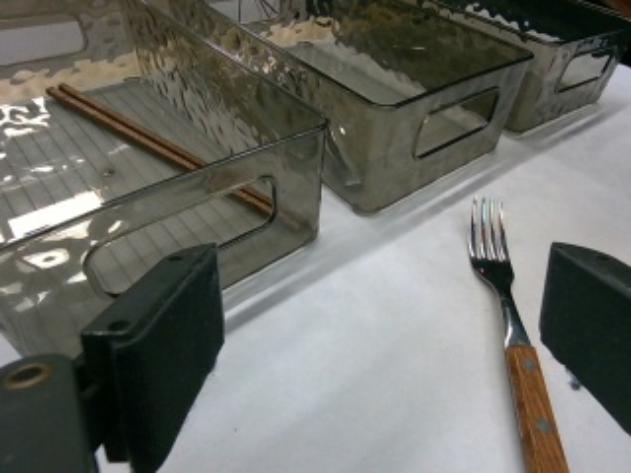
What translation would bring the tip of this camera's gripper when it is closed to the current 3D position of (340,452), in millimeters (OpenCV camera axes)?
(-9, 78, 56)

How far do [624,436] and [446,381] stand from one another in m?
0.08

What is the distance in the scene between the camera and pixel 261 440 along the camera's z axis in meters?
0.17

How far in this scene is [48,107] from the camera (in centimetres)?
34.8

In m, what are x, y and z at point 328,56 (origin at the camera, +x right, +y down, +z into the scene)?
(0.014, -0.192, 0.454)

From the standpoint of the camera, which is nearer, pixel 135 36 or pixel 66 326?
pixel 66 326

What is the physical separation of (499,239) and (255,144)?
6.45 inches

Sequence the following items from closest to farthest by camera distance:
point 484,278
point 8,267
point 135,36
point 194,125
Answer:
point 8,267 < point 484,278 < point 194,125 < point 135,36

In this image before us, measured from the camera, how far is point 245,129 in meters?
0.27

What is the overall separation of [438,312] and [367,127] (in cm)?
10.5

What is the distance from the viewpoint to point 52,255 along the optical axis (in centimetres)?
15.2

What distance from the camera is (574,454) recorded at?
0.551ft

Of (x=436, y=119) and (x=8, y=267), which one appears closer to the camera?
(x=8, y=267)

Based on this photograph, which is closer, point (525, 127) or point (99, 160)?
point (99, 160)

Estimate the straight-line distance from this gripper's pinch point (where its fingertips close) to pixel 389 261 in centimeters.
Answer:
13.5

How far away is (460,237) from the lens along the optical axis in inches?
10.27

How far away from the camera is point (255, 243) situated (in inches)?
8.57

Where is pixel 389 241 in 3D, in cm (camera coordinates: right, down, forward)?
(4.5, 0.3, 25.7)

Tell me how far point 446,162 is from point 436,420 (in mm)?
178

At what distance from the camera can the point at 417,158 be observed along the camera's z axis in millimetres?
263

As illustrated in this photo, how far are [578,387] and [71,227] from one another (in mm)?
220

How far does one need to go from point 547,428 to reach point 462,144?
190mm

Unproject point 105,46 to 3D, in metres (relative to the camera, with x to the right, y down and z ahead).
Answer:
(-0.170, -0.156, 0.362)

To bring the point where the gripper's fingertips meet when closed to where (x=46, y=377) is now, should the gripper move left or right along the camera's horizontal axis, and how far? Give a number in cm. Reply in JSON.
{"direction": "left", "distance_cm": 5.6}

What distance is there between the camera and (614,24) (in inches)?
14.72

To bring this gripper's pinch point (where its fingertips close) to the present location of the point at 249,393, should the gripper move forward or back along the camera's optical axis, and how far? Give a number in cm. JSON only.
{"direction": "forward", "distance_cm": 7.3}

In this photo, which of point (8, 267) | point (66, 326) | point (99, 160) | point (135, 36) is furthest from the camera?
point (135, 36)
